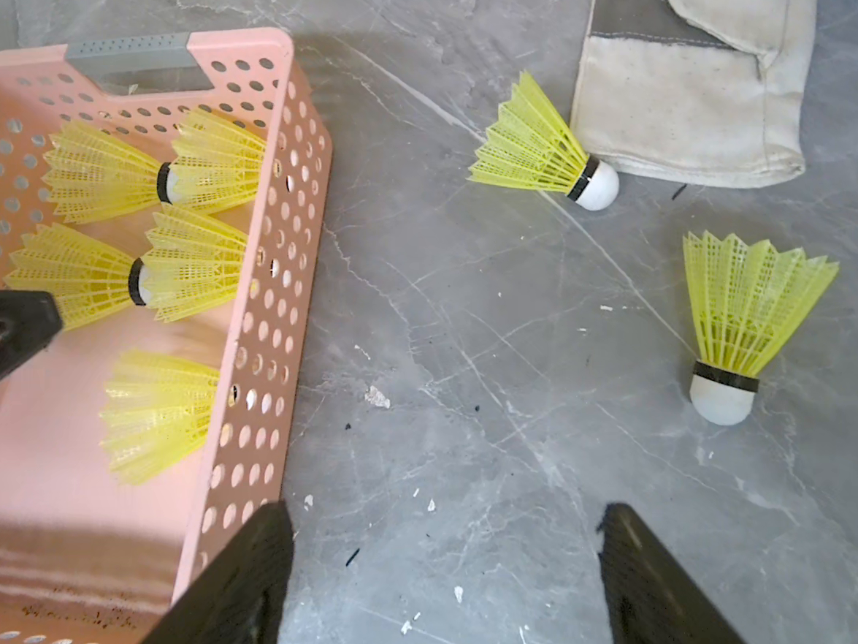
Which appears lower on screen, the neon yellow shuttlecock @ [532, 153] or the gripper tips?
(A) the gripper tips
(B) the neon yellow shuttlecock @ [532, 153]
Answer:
(A) the gripper tips
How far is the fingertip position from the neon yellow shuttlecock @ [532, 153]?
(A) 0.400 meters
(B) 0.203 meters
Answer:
(B) 0.203 meters
